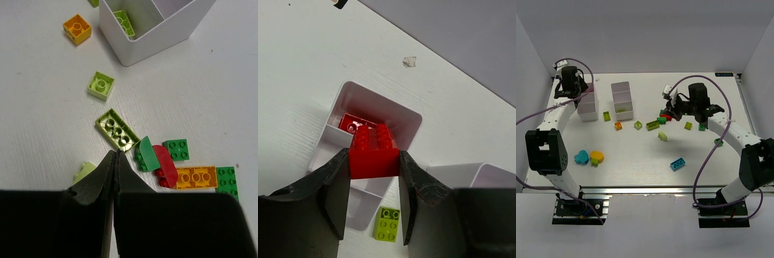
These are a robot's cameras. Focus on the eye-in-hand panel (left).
Euclidean distance the orange brick located at (195, 177) to the long lime brick located at (116, 129): 14 cm
direct distance point (185, 33)–point (71, 69): 20 cm
spatial distance point (70, 107) to point (194, 72): 22 cm
